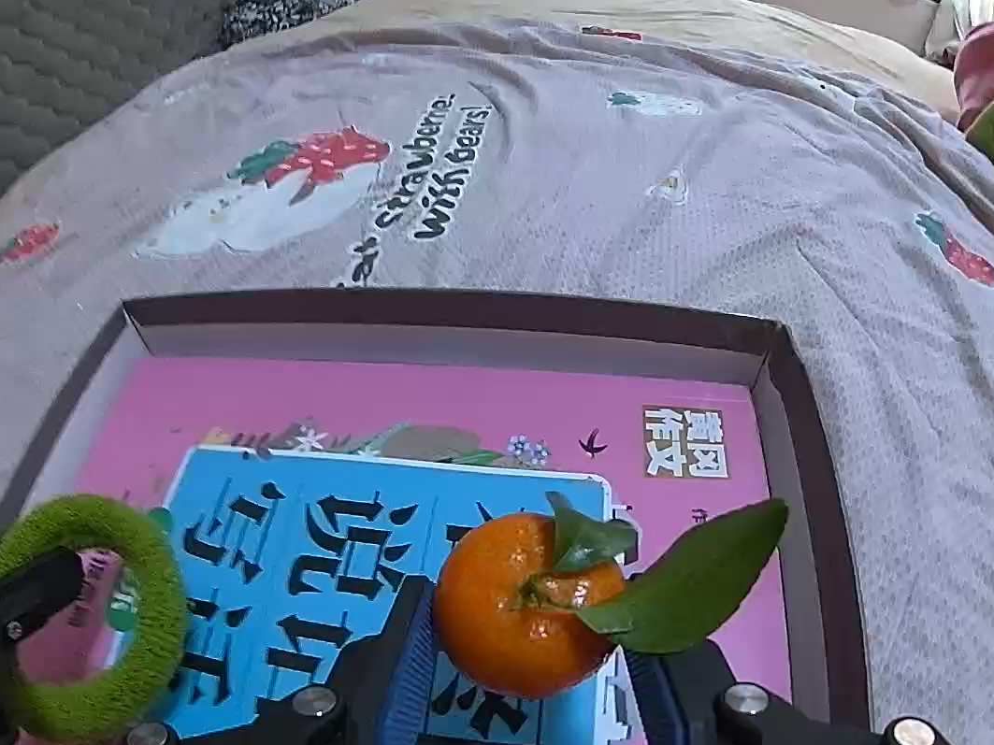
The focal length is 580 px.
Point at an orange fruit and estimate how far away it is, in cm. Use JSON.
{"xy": [509, 627], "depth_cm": 9.8}
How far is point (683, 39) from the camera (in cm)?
61.9
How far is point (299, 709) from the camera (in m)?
0.07
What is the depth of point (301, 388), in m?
0.22
